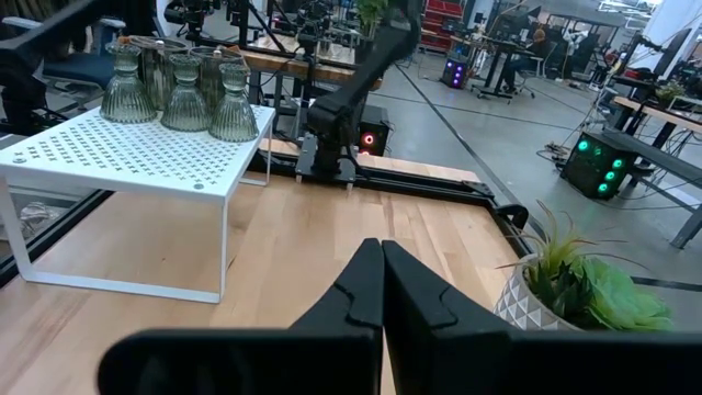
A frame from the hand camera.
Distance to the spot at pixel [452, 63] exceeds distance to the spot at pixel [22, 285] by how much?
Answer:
543 cm
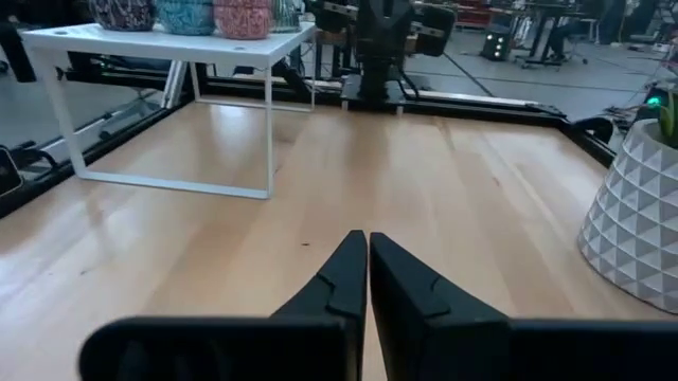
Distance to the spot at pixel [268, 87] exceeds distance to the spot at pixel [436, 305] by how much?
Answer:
26 cm
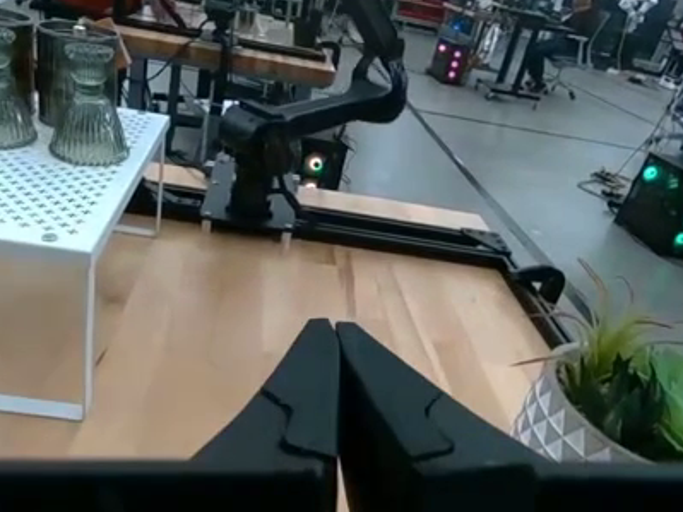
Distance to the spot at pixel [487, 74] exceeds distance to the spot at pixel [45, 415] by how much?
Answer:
560 cm
